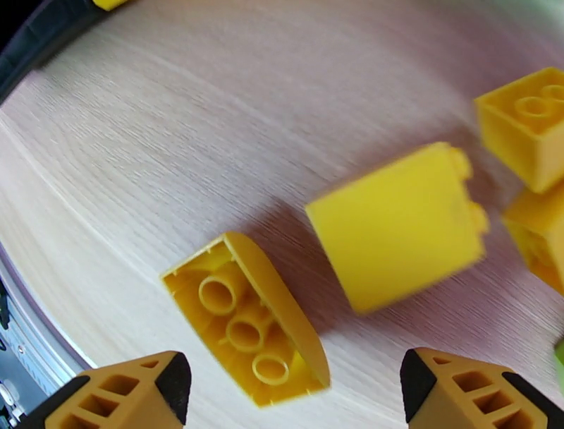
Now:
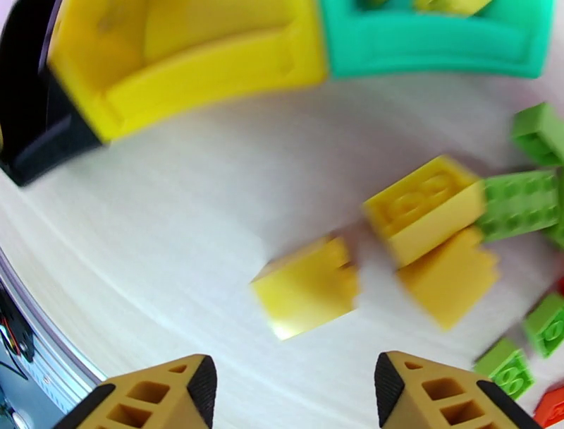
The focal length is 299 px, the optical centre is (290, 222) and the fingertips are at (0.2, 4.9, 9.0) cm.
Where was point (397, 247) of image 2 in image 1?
[543, 152]
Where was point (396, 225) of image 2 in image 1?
[532, 125]
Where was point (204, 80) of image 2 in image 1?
out of view
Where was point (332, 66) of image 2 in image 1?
out of view
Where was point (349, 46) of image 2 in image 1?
out of view
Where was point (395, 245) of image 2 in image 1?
[540, 148]
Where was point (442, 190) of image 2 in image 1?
out of view
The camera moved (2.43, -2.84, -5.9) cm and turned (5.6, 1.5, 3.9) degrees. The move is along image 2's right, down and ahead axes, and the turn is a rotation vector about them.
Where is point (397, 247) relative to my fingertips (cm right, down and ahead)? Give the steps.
Same point in image 1: (543, 152)
Lens distortion: too large to triangulate
Depth: about 11.7 cm
Right of the camera: about 4.4 cm
Down from the camera: about 1.0 cm
Offset = (right, down, depth) - fingertips = (4.4, 1.0, 11.7) - (0.2, 4.9, 9.0) = (4.2, -3.9, 2.7) cm
Is that point where the fingertips would close? no
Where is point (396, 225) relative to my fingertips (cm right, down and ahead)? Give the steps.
Same point in image 1: (532, 125)
Lens distortion: too large to triangulate
Depth: about 12.0 cm
Right of the camera: about 4.5 cm
Down from the camera: about 0.1 cm
Offset = (right, down, depth) - fingertips = (4.5, 0.1, 12.0) - (0.2, 4.9, 9.0) = (4.3, -4.8, 3.0) cm
Is that point where the fingertips would close? no
